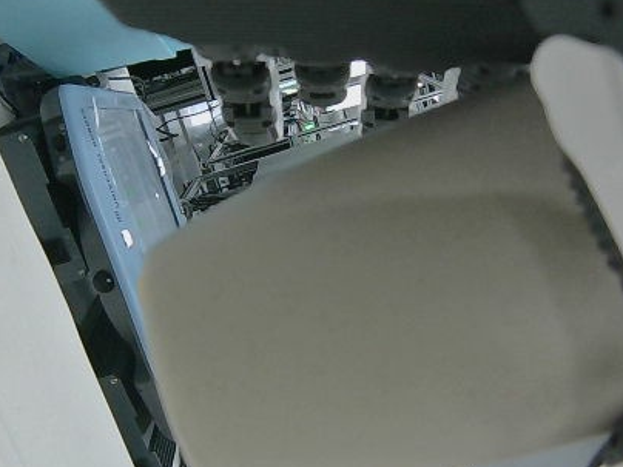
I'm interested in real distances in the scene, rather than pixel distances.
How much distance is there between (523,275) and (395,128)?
0.033 metres

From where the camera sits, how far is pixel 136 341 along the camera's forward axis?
0.557m

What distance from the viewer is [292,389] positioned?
0.114m

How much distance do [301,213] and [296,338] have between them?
0.066ft

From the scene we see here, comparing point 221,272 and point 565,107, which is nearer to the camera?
point 565,107

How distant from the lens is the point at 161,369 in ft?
0.398

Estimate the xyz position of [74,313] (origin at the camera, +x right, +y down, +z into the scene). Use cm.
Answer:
(-18.3, 6.2, 55.3)

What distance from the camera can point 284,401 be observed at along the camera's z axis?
0.377ft

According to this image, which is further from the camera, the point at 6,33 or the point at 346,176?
the point at 6,33

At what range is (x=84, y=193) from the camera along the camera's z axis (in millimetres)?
527

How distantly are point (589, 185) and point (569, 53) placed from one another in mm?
15

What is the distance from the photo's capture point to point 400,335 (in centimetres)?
10.9

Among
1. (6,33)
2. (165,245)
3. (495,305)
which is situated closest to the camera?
(495,305)

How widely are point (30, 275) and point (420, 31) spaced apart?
1.258 ft

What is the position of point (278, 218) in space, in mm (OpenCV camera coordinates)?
(-5, -3, 117)

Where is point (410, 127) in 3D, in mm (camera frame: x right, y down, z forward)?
(17, -18, 119)

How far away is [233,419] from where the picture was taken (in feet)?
0.386

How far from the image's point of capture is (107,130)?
596 mm

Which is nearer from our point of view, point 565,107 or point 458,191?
point 565,107

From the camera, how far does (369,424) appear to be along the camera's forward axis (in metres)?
0.112

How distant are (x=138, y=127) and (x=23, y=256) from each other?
0.999 ft

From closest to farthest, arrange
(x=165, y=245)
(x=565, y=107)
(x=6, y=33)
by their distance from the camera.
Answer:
(x=565, y=107) → (x=165, y=245) → (x=6, y=33)
